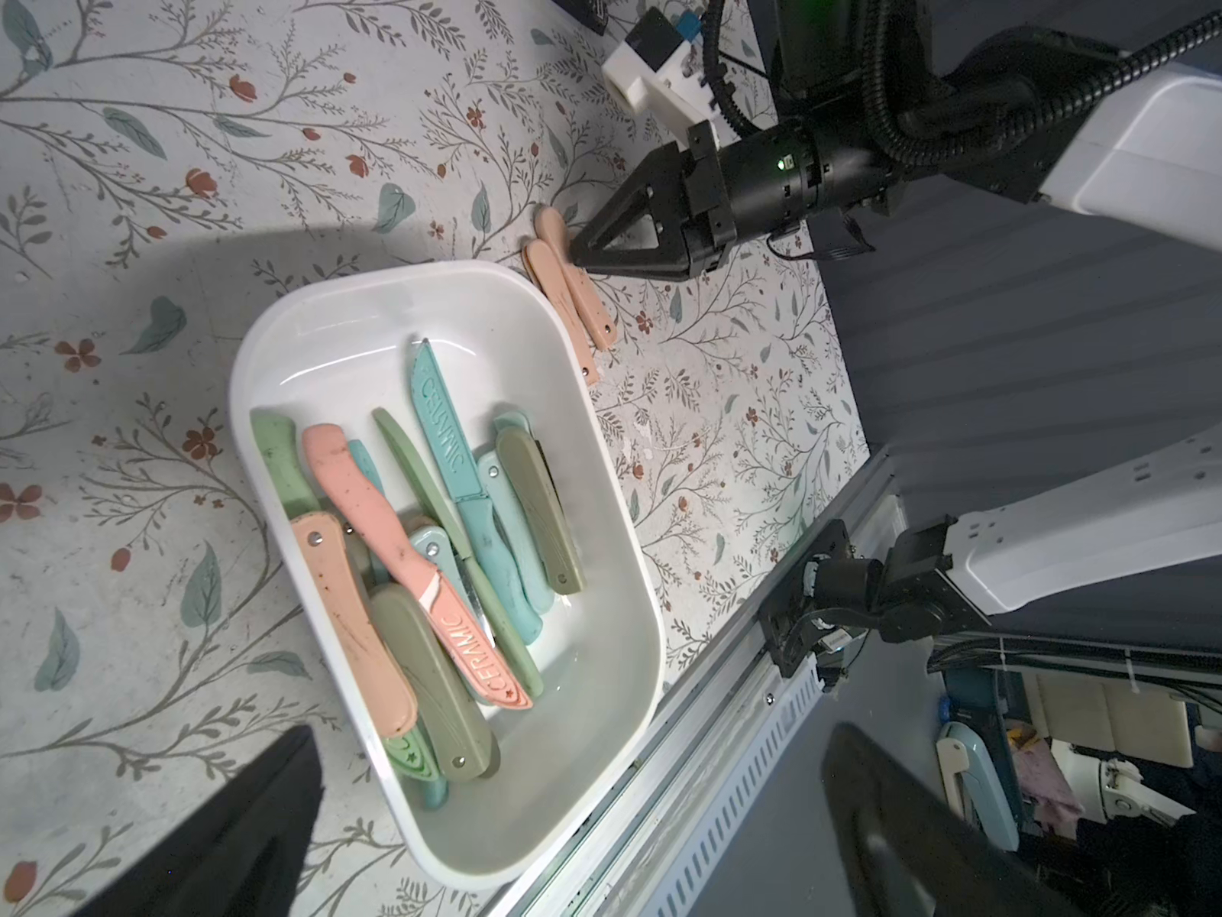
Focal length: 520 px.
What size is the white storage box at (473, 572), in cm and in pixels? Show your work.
Real span ≈ 24.6 cm
Endpoints: (355, 276), (575, 826)
Apparent span = √((575 − 355)² + (826 − 276)²) = 592 px
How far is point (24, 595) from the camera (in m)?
0.181
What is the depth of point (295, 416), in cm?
24.3
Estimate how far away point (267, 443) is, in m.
0.222
